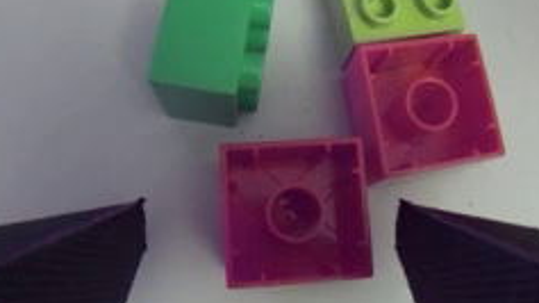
Width across the red plastic brick at [294, 210], please. I need it in inches. Use a full sentence.
The red plastic brick at [294, 210] has a width of 1.2in.
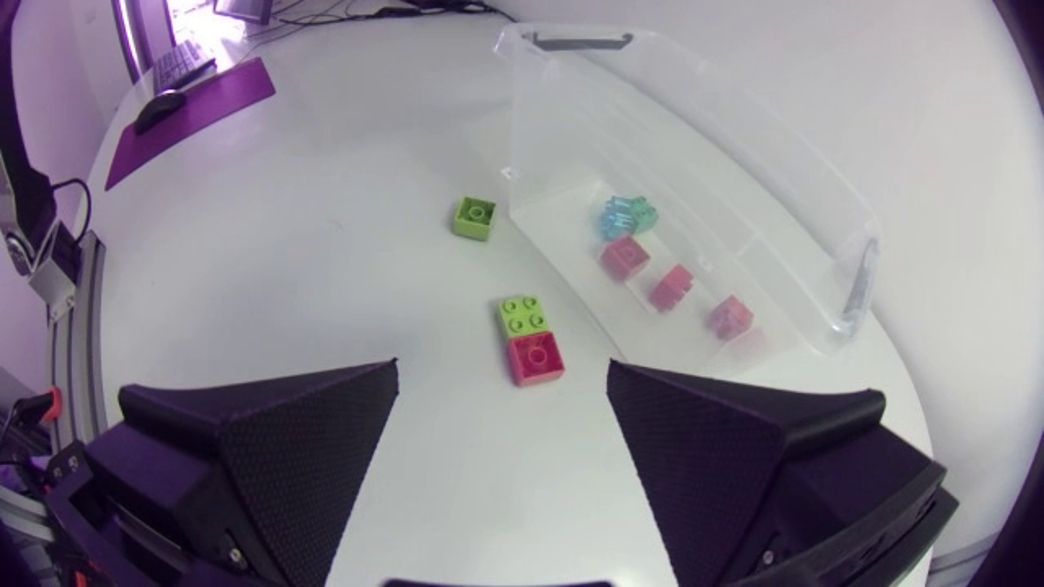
Width across the lime-green plastic brick at [524, 320], please. I need it in inches. Use a full sentence.
The lime-green plastic brick at [524, 320] has a width of 1.3in.
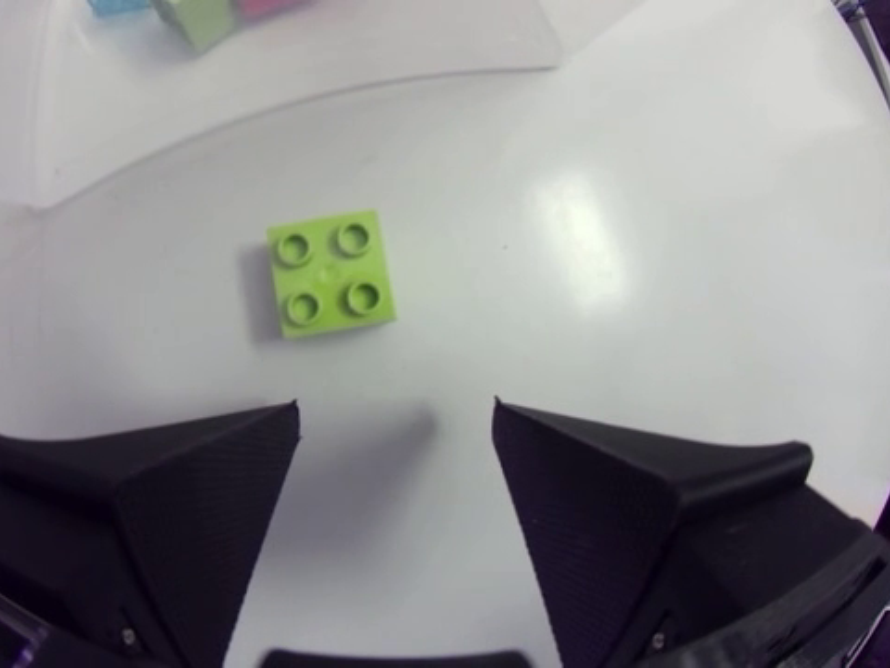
Width across the lime green duplo brick at [330, 279], please. I need it in inches. Use a full sentence.
The lime green duplo brick at [330, 279] has a width of 1.2in.
